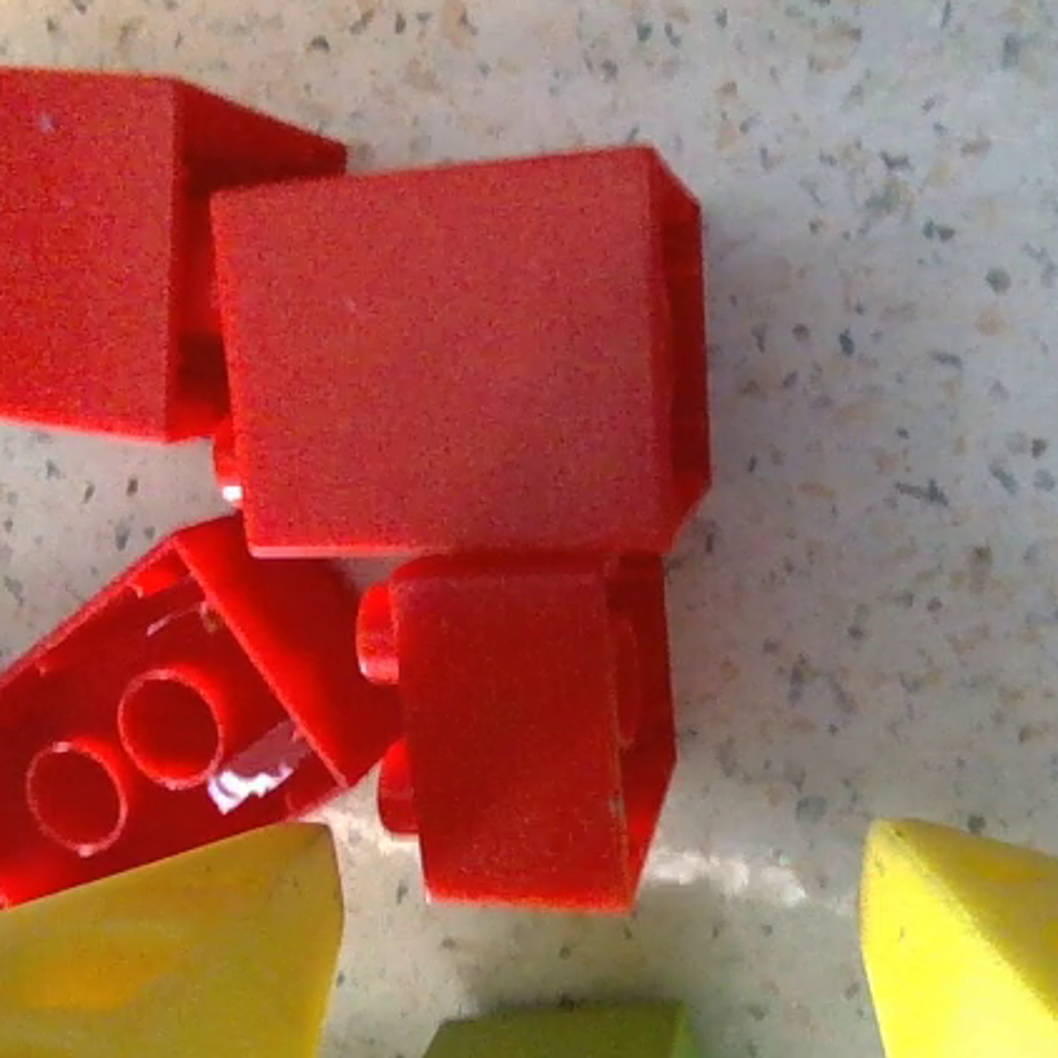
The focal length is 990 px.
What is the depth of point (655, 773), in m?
0.10
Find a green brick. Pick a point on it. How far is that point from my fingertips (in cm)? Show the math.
Where the fingertips would meet: pixel (597, 871), depth ≈ 9.3 cm
Green brick: pixel (542, 1054), depth ≈ 11.3 cm
Forward = object depth - fingertip depth = 11.3 - 9.3 = 2.0 cm
Right of the fingertips ≈ -0.6 cm
Down from the fingertips ≈ 2.9 cm
Total distance = √(forward² + right² + down²) = √(2.0² + (-0.6)² + 2.9²) = 3.6 cm
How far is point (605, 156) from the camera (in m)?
0.07
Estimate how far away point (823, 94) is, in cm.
9.9
